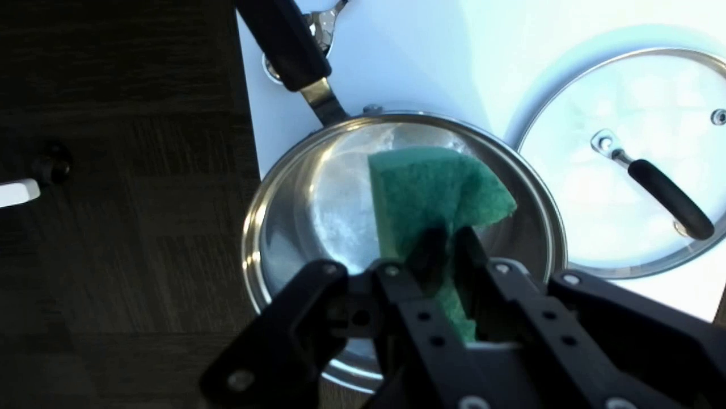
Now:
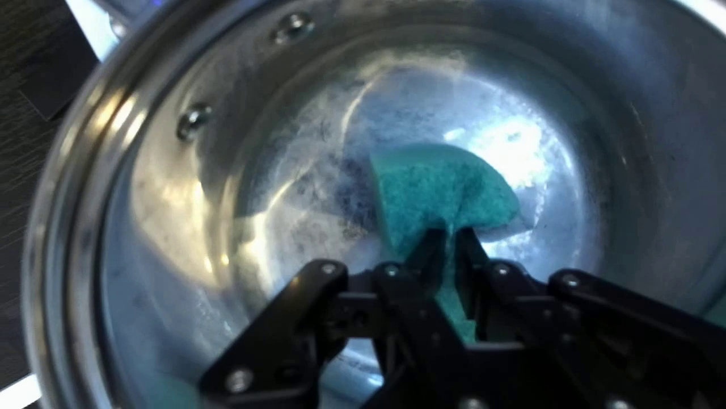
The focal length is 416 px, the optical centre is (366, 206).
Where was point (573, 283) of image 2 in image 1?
on the gripper
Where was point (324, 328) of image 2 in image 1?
on the gripper
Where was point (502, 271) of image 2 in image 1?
on the gripper
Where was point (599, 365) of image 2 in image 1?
on the gripper
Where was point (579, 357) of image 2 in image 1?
on the gripper
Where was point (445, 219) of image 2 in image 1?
moved
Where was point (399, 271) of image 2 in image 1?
on the gripper
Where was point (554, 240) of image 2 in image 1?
hidden
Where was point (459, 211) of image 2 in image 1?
moved
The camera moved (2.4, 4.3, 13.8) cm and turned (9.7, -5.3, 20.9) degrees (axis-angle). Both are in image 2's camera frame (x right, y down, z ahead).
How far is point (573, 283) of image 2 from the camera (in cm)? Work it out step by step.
Same point in image 1: it moves with the camera, so can't triangulate
Estimated depth: about 11.8 cm
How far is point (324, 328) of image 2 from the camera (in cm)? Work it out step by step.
Same point in image 1: it moves with the camera, so can't triangulate
Estimated depth: about 10.2 cm
